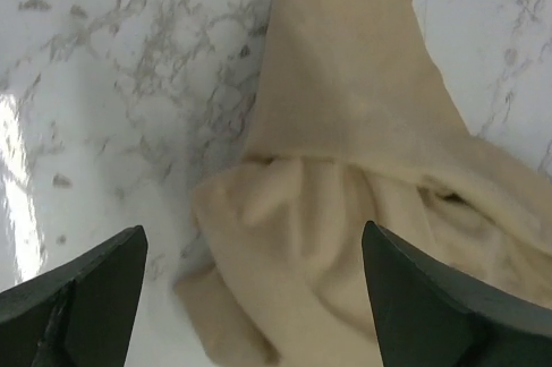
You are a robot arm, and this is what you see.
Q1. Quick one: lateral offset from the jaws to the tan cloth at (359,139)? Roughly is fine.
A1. right by 5 cm

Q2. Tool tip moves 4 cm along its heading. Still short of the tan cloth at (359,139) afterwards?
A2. yes

